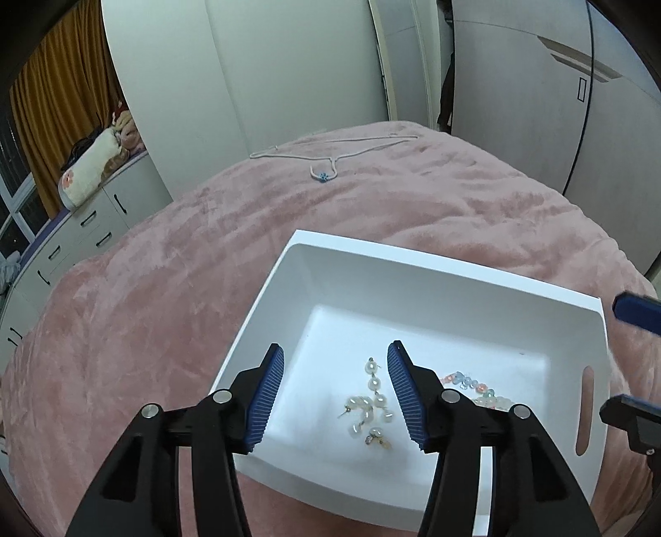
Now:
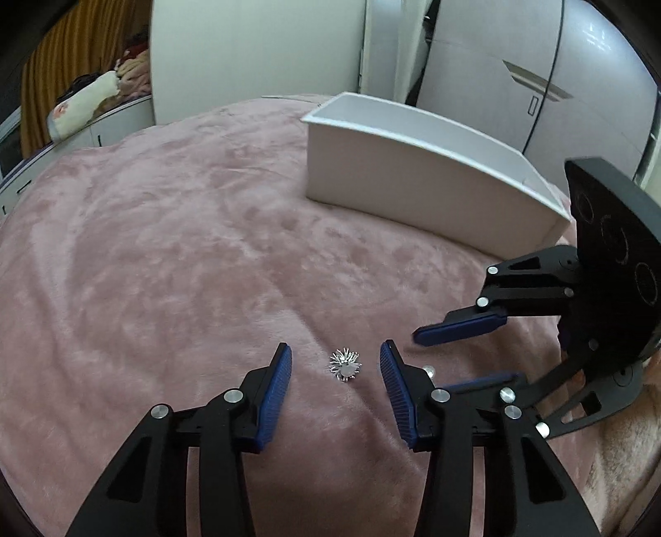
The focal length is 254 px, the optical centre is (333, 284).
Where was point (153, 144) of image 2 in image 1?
[125, 288]
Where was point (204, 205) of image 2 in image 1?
hidden
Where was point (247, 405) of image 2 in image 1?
on the gripper
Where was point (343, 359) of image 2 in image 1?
out of view
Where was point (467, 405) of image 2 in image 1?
on the gripper
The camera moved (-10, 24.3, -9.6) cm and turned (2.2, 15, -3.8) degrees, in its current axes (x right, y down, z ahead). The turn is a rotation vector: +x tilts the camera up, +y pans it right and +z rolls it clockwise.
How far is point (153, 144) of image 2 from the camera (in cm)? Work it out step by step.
Same point in image 1: (125, 288)
Lens distortion: too large to triangulate
Depth: about 31.7 cm
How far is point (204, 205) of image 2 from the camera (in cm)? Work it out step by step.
Same point in image 1: hidden, so can't triangulate
Depth: about 22.3 cm
